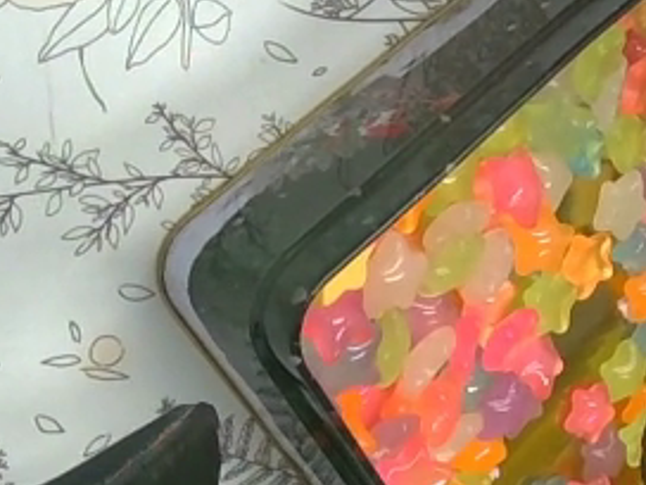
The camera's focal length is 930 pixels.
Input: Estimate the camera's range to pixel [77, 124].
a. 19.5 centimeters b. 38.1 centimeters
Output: a
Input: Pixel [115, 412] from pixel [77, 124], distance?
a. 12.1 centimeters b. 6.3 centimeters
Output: b
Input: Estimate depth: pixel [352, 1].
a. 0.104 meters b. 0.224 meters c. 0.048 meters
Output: b
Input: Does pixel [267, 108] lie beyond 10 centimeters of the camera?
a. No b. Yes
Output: b
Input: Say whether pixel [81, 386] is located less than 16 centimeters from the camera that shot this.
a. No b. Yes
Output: a
